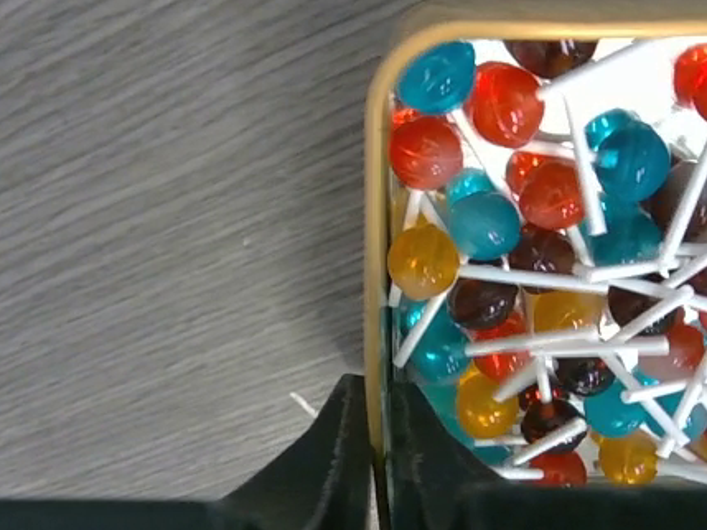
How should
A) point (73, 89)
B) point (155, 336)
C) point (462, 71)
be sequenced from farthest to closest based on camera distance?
point (155, 336) > point (73, 89) > point (462, 71)

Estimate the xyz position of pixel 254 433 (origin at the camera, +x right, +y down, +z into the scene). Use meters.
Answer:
(-0.026, 0.044, 0.168)

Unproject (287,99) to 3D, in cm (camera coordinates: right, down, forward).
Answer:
(-1.3, -3.3, 13.2)

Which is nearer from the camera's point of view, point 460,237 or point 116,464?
point 460,237

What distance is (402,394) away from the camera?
12.5 centimetres

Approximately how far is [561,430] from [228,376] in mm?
81

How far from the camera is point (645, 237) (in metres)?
0.126

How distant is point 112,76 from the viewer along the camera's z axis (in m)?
0.133

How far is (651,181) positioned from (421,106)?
0.047 metres

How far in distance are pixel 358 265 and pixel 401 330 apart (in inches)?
0.69

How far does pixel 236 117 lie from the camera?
135mm

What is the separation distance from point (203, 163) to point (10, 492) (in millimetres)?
115

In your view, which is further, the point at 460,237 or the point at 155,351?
the point at 155,351

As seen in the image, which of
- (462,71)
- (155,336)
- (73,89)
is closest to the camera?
(462,71)

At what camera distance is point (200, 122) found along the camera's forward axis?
0.136 m

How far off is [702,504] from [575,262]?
0.103 meters

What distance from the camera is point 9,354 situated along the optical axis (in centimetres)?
16.2

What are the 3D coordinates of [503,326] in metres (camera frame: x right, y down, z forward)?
(0.033, 0.014, 0.140)

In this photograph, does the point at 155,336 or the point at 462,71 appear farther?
the point at 155,336

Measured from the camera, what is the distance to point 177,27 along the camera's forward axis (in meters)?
0.128

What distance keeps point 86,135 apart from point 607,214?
108 mm

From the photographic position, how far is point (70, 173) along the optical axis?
0.142 m

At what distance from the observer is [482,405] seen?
14.7 centimetres
